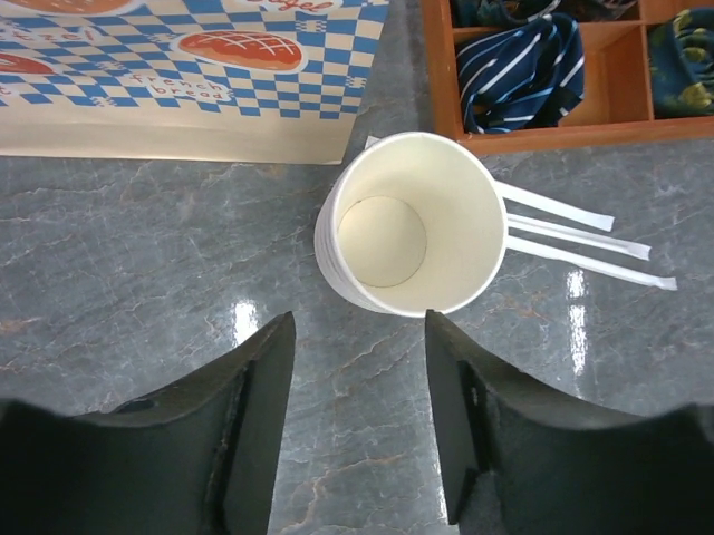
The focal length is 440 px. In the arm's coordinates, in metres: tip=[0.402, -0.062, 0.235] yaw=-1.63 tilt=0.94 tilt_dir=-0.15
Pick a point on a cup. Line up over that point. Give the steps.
Cup: pixel (413, 227)
Going straight down, the gripper lands at: (331, 304)
Offset right in the picture ≈ 0.053 m
Offset up in the picture ≈ 0.054 m
Picture right, in the arm's axes = (cos(yaw), sin(yaw)) = (cos(-1.63), sin(-1.63)) = (-0.059, -0.998)
Picture up, in the arm's axes = (-sin(yaw), cos(yaw)) = (0.998, -0.059)
Move = offset right * picture right + offset up * picture up = 0.053 * (-0.059, -0.998) + 0.054 * (0.998, -0.059) = (0.051, -0.056) m
New position = tip + move = (0.402, -0.062) + (0.051, -0.056) = (0.453, -0.118) m
Length of the move = sqrt(0.051^2 + (-0.056)^2) = 0.076 m
Already lined up (within 0.02 m)? 0.076 >= 0.02, so no
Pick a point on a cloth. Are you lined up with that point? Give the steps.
Cloth: pixel (521, 75)
Going straight down, the gripper lands at: (331, 304)
Offset right in the picture ≈ 0.139 m
Offset up in the picture ≈ 0.172 m
Picture right, in the arm's axes = (cos(yaw), sin(yaw)) = (cos(-1.63), sin(-1.63)) = (-0.059, -0.998)
Picture up, in the arm's axes = (-sin(yaw), cos(yaw)) = (0.998, -0.059)
Move = offset right * picture right + offset up * picture up = 0.139 * (-0.059, -0.998) + 0.172 * (0.998, -0.059) = (0.163, -0.149) m
New position = tip + move = (0.402, -0.062) + (0.163, -0.149) = (0.565, -0.211) m
Length of the move = sqrt(0.163^2 + (-0.149)^2) = 0.221 m
Lined up (within 0.02 m)? 0.221 >= 0.02, so no
